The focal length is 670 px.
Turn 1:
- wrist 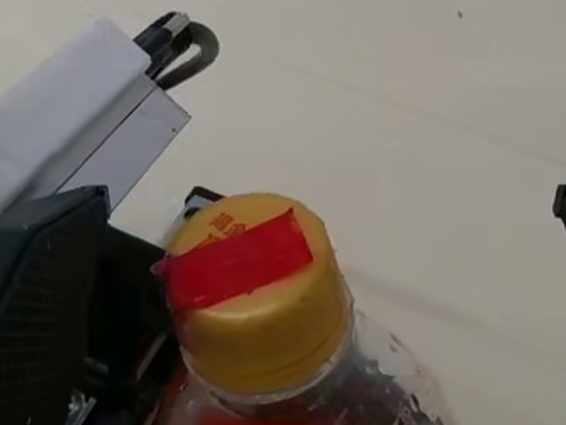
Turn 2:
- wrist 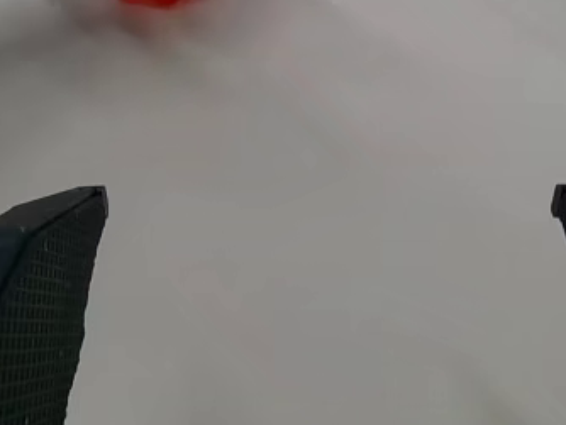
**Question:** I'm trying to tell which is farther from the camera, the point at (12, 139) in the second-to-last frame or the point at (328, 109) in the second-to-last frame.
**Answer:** point at (328, 109) in the second-to-last frame

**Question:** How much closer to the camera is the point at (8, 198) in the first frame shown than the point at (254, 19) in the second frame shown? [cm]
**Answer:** 21.8

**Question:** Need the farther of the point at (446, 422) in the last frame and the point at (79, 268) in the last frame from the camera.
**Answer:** point at (446, 422) in the last frame

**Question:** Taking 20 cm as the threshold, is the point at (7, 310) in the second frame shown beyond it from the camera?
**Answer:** No.

